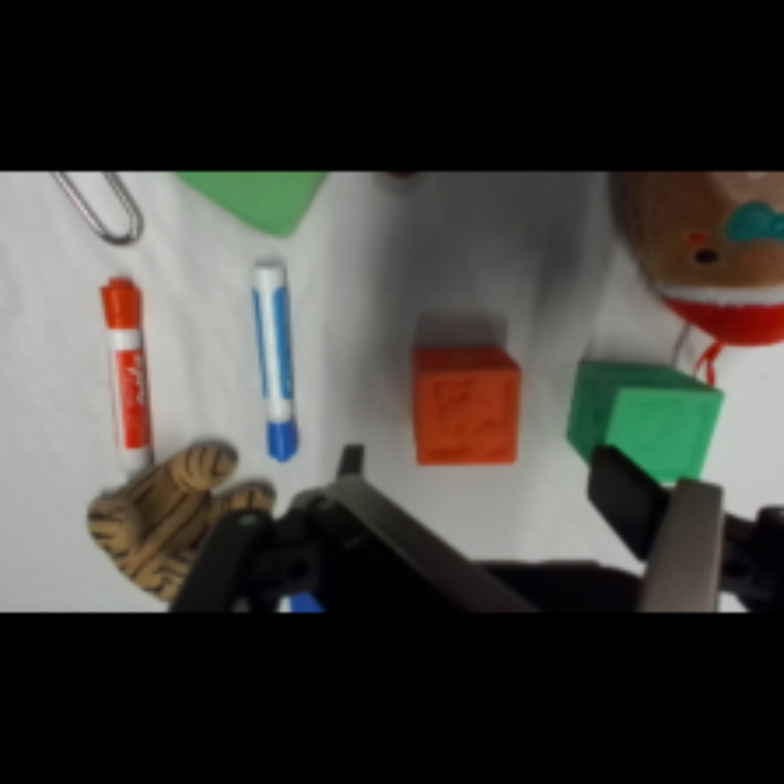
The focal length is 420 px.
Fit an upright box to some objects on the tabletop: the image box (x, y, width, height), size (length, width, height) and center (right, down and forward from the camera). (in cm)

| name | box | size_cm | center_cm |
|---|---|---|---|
| orange block | [413, 346, 109, 120] | [6.1, 5.8, 4.7] | [4.2, 0.5, 25.5] |
| light green object | [567, 364, 157, 119] | [6.1, 6.0, 5.1] | [14.6, 1.6, 25.5] |
| blue marker | [256, 259, 42, 203] | [12.4, 2.0, 1.7] | [-7.1, -1.7, 26.6] |
| red marker | [102, 280, 48, 192] | [12.4, 1.8, 1.5] | [-16.5, -0.8, 27.1] |
| brown plush toy | [88, 444, 185, 158] | [7.6, 7.2, 7.6] | [-13.1, 7.4, 26.5] |

